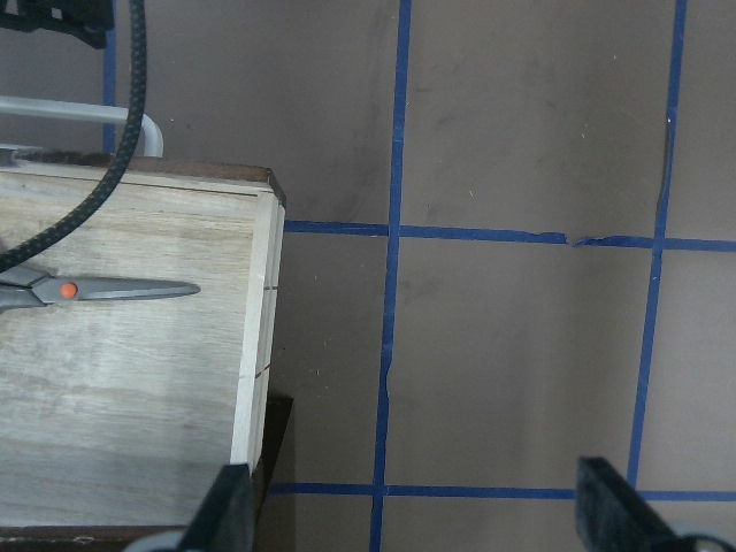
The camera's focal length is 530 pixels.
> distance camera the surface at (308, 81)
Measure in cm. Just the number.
45
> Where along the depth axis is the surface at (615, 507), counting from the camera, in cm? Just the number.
12
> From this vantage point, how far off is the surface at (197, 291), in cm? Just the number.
35
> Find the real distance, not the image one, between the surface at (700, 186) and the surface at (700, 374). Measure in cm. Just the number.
17
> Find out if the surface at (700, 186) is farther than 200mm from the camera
yes
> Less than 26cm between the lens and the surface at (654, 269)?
no
